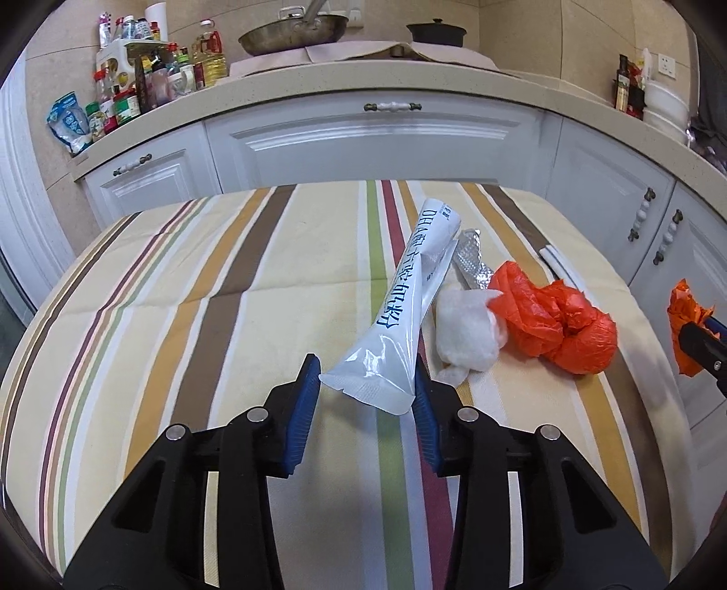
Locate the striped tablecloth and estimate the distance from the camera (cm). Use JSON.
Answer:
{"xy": [182, 295], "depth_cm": 20.8}

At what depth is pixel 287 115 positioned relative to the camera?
1.506ft

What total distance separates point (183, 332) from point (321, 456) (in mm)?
139

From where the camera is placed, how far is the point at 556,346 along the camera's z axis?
0.430 feet

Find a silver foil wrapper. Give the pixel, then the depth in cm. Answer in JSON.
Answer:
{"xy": [473, 263], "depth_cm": 20.0}

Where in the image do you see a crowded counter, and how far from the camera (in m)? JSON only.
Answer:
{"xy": [318, 77], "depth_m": 0.405}

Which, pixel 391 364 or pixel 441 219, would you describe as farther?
pixel 441 219

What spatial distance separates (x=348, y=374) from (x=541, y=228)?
0.926 feet

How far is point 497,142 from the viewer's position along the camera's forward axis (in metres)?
0.555

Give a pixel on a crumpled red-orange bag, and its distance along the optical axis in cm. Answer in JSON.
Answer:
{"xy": [559, 322], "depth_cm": 12.7}

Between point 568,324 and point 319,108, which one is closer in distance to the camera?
point 568,324

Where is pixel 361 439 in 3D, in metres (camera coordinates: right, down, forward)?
(-0.002, 0.073, 0.127)

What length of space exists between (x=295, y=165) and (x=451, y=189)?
357 mm

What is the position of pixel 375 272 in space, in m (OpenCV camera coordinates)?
(0.008, -0.017, 0.218)

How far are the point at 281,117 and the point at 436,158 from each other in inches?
13.69

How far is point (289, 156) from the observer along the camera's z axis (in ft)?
1.708

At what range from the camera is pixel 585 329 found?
0.393 feet

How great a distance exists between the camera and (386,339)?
0.371ft

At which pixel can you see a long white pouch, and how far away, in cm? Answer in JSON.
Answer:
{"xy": [405, 309], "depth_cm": 12.0}

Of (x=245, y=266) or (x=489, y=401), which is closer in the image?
(x=489, y=401)

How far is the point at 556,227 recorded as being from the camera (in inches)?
10.63

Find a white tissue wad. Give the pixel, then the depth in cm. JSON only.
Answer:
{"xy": [468, 327], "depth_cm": 13.5}

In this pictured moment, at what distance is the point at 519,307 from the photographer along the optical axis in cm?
13.3
